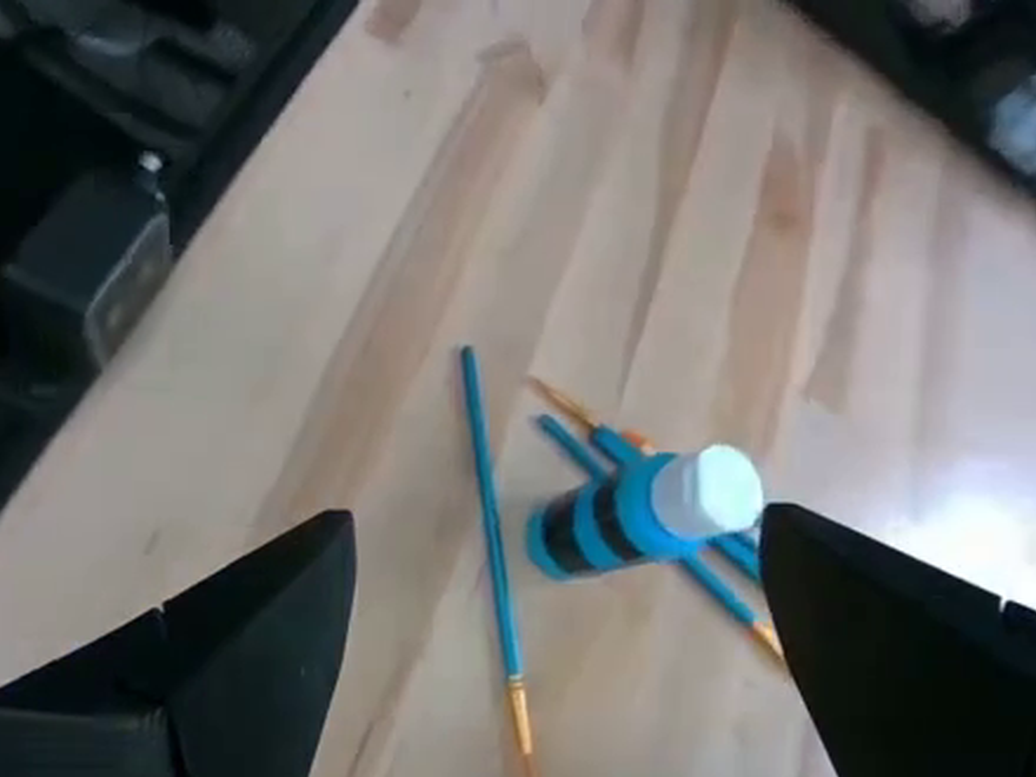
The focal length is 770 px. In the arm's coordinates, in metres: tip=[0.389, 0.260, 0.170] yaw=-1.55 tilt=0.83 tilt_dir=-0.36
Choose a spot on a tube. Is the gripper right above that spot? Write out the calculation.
Tube: pixel (639, 512)
Where the gripper would land: (341, 656)
Offset right in the image ≈ 0.077 m
Offset up in the image ≈ 0.041 m
Image right, in the arm's axes = (cos(yaw), sin(yaw)) = (cos(-1.55), sin(-1.55)) = (0.021, -1.000)
Image up, in the arm's axes = (-sin(yaw), cos(yaw)) = (1.000, 0.021)
Move = offset right × image right + offset up × image up = 0.077 × (0.021, -1.000) + 0.041 × (1.000, 0.021) = (0.043, -0.076) m
New position = tip + move = (0.389, 0.260) + (0.043, -0.076) = (0.432, 0.184) m
Distance to move = √(0.043² + (-0.076)²) = 0.087 m
Lined up (within 0.02 m)? 0.087 ≥ 0.02, so no
